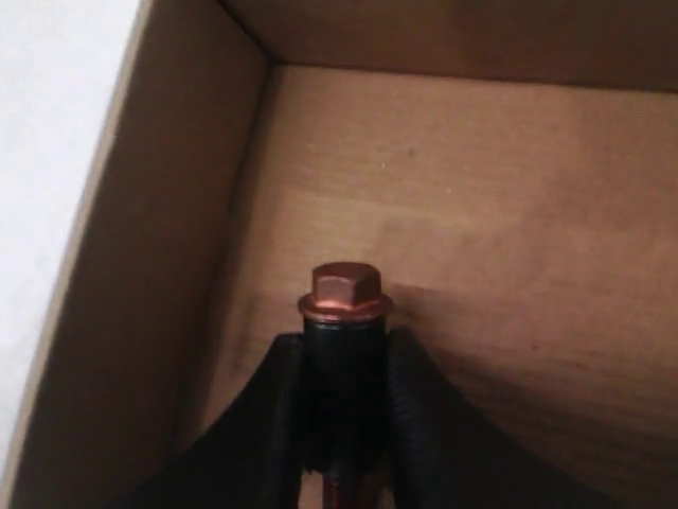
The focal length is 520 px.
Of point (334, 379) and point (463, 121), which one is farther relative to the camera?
point (463, 121)

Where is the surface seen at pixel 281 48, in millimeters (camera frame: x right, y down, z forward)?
(-19, -55, 157)

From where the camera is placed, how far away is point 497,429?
83mm

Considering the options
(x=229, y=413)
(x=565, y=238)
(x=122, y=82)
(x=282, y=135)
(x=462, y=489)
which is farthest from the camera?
(x=282, y=135)

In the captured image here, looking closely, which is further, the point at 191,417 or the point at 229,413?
the point at 191,417

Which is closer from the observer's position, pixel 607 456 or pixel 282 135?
pixel 607 456

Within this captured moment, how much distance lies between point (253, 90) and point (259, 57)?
1.0cm

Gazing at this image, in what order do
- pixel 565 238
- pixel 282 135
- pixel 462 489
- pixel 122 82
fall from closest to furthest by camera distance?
pixel 462 489
pixel 122 82
pixel 565 238
pixel 282 135

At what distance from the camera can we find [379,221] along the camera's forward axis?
5.90 inches

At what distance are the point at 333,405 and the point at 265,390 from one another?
1.7cm

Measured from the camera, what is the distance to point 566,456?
126 mm

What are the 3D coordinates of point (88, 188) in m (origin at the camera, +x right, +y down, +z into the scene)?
(-0.052, -0.009, 0.108)

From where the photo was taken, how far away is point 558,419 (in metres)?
0.128

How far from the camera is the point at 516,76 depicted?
0.146 m

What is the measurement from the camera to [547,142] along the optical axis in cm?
14.5

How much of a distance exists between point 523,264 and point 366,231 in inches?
1.72

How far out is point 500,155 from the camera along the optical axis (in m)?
0.147

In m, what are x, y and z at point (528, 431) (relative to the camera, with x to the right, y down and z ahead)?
(0.046, 0.049, 0.129)

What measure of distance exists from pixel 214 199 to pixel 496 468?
10.8 cm

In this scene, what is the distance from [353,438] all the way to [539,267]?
6.7 cm

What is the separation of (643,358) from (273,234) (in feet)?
0.336

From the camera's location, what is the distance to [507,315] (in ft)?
0.447

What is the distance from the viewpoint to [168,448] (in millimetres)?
150
